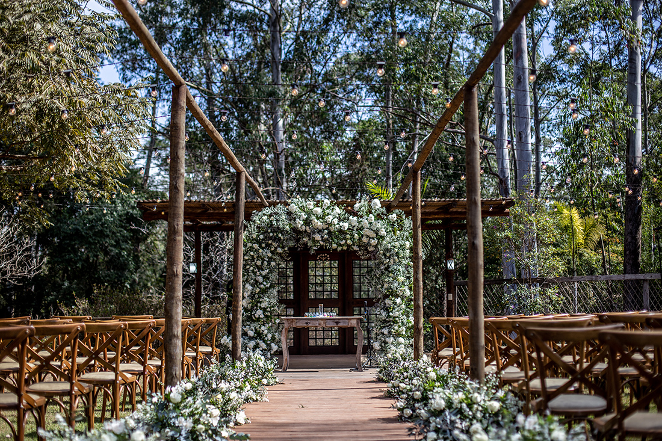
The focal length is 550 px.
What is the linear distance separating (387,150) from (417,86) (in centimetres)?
246

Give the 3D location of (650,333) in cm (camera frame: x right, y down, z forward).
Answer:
(158, 56, 270)

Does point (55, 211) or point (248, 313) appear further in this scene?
point (55, 211)

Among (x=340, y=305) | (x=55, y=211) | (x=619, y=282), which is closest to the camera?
(x=340, y=305)

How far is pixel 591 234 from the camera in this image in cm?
1620

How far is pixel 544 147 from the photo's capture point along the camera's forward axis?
2103cm

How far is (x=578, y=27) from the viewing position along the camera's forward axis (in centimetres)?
1359

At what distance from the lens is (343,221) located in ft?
30.3

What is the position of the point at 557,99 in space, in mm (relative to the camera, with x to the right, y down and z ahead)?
(7659, -4089, 18500)

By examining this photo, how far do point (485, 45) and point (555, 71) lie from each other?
3195 mm

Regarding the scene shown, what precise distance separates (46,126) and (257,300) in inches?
203

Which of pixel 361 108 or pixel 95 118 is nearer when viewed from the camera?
pixel 95 118

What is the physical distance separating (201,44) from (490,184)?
10.6 metres

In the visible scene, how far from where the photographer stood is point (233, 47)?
18344 millimetres

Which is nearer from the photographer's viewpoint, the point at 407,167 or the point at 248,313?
the point at 248,313

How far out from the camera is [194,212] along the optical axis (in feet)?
33.4

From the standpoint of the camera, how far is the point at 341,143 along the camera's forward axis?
1831 cm

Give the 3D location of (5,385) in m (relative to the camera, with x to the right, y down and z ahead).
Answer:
(-2.17, 1.10, 3.64)

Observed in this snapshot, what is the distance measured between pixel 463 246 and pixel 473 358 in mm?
14568

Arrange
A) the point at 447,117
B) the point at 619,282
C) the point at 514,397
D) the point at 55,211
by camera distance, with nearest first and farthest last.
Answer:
the point at 514,397 → the point at 447,117 → the point at 619,282 → the point at 55,211

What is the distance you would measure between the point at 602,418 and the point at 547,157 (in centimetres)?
1929

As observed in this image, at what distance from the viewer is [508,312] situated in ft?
37.8

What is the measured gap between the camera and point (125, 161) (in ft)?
38.4
